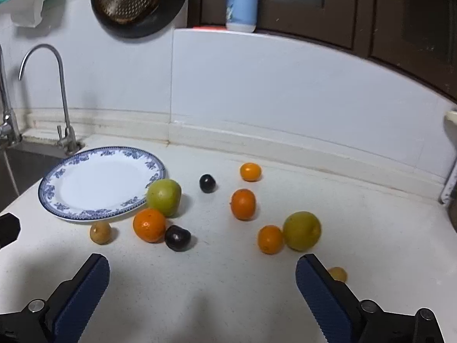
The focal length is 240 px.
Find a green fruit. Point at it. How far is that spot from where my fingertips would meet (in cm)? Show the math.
Where the fingertips would meet: at (204, 251), depth ≈ 12.9 cm
Green fruit: at (163, 196), depth ≈ 29.6 cm
Ahead = object depth − fingertip depth = 29.6 − 12.9 = 16.7 cm
Right of the fingertips ≈ -5.0 cm
Down from the fingertips ≈ -2.4 cm
Straight-line distance = √(ahead² + right² + down²) = √(16.7² + (-5.0)² + (-2.4)²) = 17.6 cm
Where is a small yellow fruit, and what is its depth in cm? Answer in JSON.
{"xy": [101, 229], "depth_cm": 26.1}
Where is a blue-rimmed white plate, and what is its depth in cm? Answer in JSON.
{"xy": [105, 182], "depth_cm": 37.3}
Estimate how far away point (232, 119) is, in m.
0.47
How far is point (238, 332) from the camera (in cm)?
19.1
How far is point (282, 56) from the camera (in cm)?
37.4
